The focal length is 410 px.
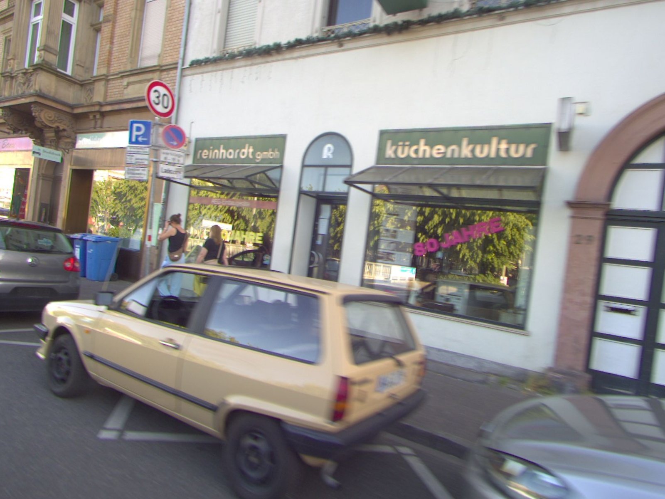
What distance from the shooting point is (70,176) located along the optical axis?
483 inches

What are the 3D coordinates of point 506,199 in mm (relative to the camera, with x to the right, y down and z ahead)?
(2542, -698, 5977)

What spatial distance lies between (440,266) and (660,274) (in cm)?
339

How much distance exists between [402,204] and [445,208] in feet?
8.17

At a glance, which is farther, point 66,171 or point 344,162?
point 66,171

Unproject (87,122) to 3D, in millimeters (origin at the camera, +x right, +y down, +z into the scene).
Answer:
(-7133, -3531, 12173)

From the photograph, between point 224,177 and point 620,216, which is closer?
point 620,216

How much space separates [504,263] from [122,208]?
1214cm

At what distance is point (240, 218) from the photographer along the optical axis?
35.0ft

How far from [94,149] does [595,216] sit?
12.2 meters

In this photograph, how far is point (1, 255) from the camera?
557cm

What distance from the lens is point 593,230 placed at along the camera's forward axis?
5.34 meters

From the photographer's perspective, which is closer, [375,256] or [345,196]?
[375,256]

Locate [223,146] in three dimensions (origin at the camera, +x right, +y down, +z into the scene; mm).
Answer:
(-2388, -2181, 9142)

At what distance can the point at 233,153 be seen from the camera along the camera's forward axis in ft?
29.3

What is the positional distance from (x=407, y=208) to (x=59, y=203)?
10.9 meters

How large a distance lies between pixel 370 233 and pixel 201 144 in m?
4.79

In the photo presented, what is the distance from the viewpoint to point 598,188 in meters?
5.36

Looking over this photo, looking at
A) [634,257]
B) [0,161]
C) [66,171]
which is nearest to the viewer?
[634,257]

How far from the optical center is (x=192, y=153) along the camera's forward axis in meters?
9.64

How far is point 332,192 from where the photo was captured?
7.53m

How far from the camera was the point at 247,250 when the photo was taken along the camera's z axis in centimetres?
1110

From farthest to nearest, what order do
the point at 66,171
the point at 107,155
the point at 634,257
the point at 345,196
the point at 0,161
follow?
the point at 0,161, the point at 66,171, the point at 107,155, the point at 345,196, the point at 634,257
